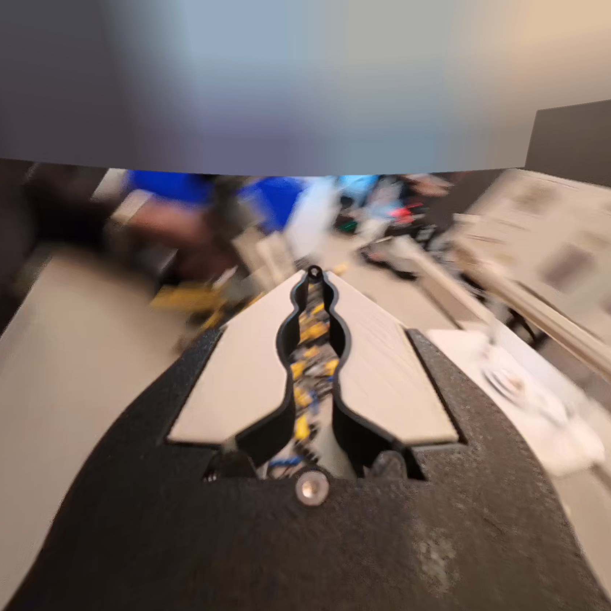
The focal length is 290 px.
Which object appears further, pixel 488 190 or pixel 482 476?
pixel 488 190

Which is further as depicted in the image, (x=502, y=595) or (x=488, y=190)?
(x=488, y=190)

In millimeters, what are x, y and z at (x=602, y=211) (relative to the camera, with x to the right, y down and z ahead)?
(316, -100, 296)

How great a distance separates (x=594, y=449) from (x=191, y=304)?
54.1 centimetres

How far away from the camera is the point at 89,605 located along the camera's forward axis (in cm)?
4.2

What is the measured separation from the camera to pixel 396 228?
766 millimetres

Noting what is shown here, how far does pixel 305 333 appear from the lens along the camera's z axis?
0.345 m

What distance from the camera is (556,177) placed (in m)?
0.350

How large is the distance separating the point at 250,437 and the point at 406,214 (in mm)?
2922

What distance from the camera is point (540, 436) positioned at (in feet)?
1.160

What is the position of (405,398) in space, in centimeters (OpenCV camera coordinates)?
(2.5, 2.3, 7.2)

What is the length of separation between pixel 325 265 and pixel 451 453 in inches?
19.20

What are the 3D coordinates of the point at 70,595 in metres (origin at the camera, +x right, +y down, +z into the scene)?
(-0.033, 0.041, 0.043)

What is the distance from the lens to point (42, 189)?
310 millimetres

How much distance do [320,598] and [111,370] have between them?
253mm

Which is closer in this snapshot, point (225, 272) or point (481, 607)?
point (481, 607)

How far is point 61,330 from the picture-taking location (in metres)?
0.254

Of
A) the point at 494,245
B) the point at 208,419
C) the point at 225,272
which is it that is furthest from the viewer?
the point at 494,245

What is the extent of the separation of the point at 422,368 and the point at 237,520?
57 millimetres

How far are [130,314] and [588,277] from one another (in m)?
0.459

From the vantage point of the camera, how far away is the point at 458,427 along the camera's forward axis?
0.065 metres

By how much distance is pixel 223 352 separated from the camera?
88mm

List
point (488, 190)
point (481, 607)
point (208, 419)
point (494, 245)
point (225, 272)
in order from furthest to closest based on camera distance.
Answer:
point (488, 190), point (494, 245), point (225, 272), point (208, 419), point (481, 607)
